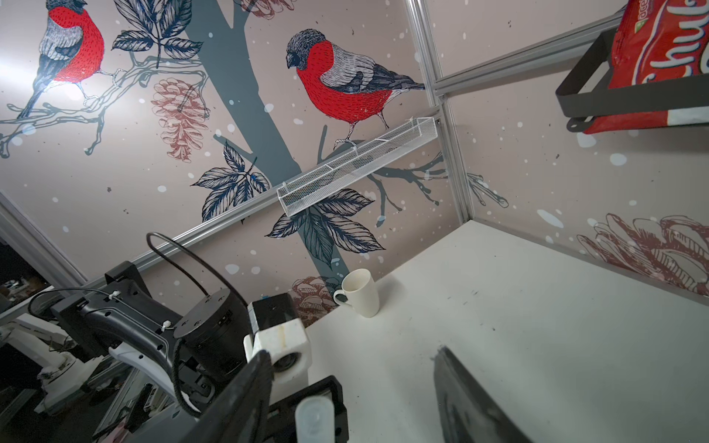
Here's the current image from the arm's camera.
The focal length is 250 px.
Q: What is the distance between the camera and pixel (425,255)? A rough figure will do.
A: 0.78 metres or so.
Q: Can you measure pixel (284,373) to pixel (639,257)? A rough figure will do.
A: Looks like 0.69 metres.
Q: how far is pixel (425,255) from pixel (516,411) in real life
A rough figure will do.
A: Somewhere around 0.43 metres.
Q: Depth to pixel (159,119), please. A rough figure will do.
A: I'd say 0.56 metres.
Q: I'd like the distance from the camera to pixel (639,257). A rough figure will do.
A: Its depth is about 0.49 metres.
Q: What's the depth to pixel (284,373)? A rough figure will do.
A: Roughly 0.16 metres from the viewpoint.
